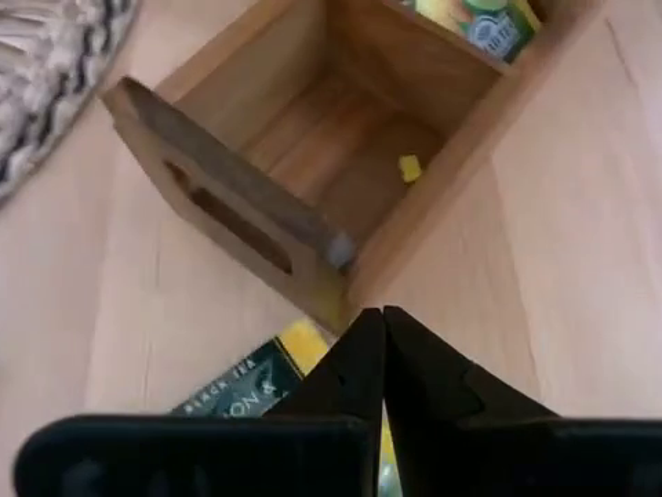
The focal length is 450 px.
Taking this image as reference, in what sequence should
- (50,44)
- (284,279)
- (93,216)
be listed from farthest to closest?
(50,44) > (93,216) > (284,279)

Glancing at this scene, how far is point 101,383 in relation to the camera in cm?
13.6

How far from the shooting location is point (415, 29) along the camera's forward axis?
133 millimetres

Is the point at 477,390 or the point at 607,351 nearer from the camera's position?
the point at 477,390

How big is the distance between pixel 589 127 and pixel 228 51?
0.138m

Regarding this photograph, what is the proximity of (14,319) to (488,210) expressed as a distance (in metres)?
0.162

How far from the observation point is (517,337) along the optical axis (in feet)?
0.466

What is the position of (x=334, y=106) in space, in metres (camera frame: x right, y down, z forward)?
(0.001, -0.053, 0.167)

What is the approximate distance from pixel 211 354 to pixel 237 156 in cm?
7.2

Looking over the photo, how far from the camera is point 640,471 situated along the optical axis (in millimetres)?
34

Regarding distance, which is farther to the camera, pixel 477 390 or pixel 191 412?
pixel 191 412

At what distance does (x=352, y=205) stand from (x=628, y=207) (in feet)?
0.333

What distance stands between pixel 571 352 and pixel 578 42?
0.134 meters

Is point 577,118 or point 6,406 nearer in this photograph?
point 6,406

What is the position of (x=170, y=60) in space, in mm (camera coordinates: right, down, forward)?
(-65, -76, 182)

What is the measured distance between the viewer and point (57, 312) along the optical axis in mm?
144

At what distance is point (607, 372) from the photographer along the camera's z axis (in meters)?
0.138

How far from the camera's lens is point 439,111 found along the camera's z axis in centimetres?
15.2

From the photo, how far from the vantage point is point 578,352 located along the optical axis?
0.140 metres

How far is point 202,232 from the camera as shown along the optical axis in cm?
15.4

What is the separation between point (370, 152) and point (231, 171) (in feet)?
0.256

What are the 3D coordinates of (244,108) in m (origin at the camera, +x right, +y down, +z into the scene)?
(-0.028, -0.046, 0.147)

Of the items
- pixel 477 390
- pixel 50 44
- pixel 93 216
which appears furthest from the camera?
pixel 50 44
